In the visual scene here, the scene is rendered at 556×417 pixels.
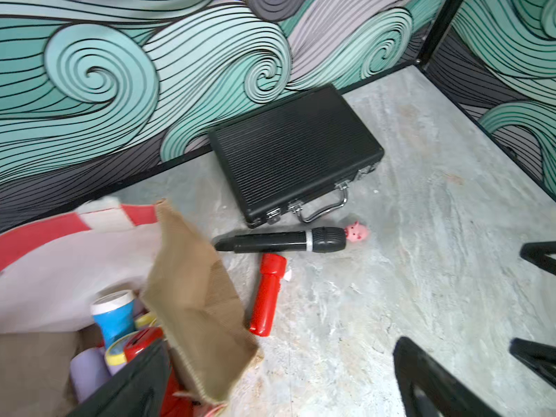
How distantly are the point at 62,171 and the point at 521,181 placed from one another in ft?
3.040

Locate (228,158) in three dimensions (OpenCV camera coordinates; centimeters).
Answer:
(-9.3, -8.7, 44.2)

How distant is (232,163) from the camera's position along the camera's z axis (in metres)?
0.436

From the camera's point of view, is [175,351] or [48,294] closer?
[175,351]

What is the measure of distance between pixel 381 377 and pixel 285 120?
0.455 m

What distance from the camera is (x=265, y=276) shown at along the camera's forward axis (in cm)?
39.1

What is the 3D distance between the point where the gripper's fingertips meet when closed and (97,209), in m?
0.201

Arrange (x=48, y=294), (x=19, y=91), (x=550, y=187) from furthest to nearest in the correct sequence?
1. (x=550, y=187)
2. (x=19, y=91)
3. (x=48, y=294)

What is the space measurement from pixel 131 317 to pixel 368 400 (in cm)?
36.0

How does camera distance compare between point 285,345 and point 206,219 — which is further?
point 206,219

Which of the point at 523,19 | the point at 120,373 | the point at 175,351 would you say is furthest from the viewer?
the point at 523,19

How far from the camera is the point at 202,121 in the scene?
506mm

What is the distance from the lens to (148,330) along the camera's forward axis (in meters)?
0.272

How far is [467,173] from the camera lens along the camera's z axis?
499 millimetres

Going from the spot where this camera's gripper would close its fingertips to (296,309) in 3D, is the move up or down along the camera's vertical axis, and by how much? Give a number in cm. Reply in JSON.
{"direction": "down", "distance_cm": 11.0}

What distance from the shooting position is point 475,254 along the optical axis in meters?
0.430

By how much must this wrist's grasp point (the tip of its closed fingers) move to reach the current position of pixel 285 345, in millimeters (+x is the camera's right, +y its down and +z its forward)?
(11, 157, 283)

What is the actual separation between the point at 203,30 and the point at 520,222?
668mm

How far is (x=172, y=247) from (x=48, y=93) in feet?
1.108

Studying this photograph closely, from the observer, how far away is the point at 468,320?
0.387 meters

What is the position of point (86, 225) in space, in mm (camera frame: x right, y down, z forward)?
(-175, 14, 215)

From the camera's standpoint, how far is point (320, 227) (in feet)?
1.367

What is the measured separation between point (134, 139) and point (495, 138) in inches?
33.37

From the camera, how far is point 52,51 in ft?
1.041

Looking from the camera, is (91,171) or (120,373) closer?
(120,373)

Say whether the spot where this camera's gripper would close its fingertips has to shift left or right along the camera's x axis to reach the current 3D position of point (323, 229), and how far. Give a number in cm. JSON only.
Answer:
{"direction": "right", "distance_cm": 7.9}

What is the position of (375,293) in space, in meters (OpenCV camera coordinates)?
(0.171, 0.139, 0.405)
